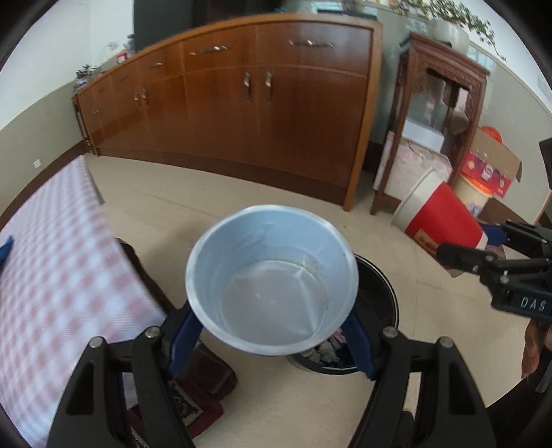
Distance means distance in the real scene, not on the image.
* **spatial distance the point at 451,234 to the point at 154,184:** 1246 mm
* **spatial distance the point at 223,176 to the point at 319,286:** 1027 mm
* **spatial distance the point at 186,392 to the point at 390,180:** 954 mm
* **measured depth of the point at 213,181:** 1028 mm
